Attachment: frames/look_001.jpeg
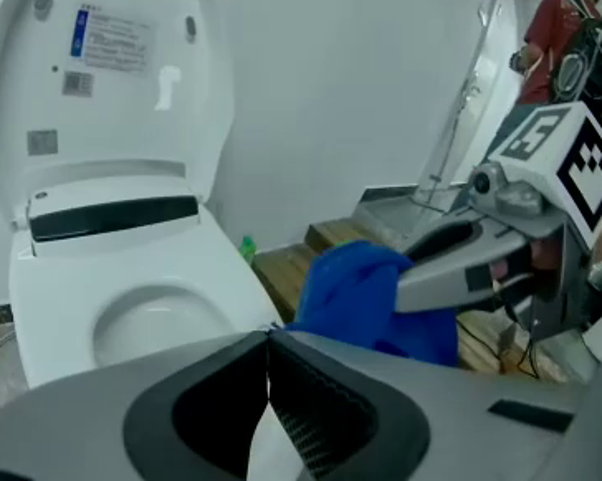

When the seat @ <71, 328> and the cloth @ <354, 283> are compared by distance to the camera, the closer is the cloth.
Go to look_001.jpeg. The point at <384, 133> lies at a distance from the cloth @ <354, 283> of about 1261 mm.
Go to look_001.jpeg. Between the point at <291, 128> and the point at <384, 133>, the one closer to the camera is the point at <291, 128>.
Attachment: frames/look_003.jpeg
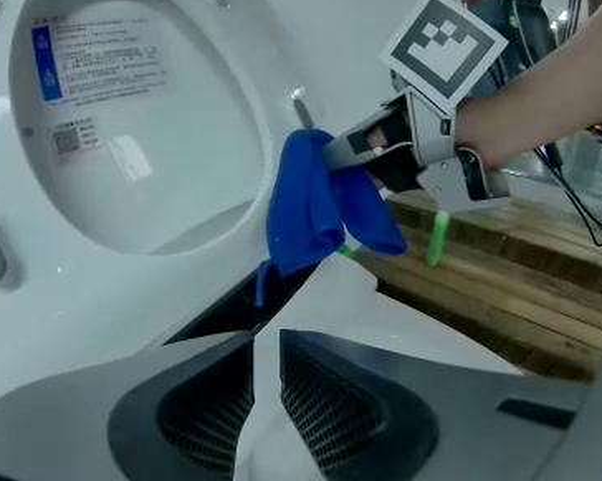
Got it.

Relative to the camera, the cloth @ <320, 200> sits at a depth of 233 mm.
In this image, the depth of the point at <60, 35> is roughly 123 mm.
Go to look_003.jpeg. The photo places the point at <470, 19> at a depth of 110 mm.
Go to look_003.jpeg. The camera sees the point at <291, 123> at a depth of 256 mm.
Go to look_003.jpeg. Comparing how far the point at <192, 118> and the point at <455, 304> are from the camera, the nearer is the point at <192, 118>.
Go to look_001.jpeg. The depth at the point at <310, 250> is 1243 mm.
